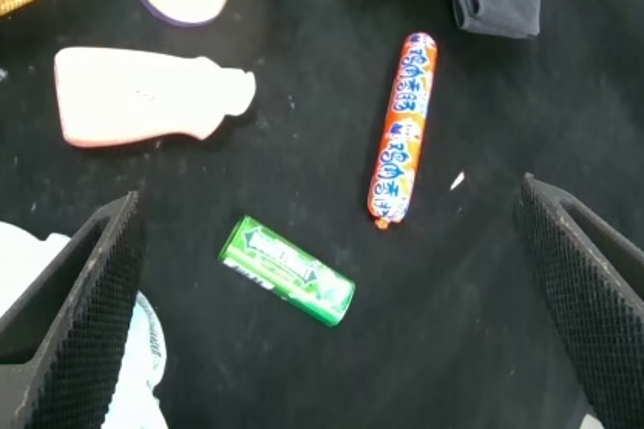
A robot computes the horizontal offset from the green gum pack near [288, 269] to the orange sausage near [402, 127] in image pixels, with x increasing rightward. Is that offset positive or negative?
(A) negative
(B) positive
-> B
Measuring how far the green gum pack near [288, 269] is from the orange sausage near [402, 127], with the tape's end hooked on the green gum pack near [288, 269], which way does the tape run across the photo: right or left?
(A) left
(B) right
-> B
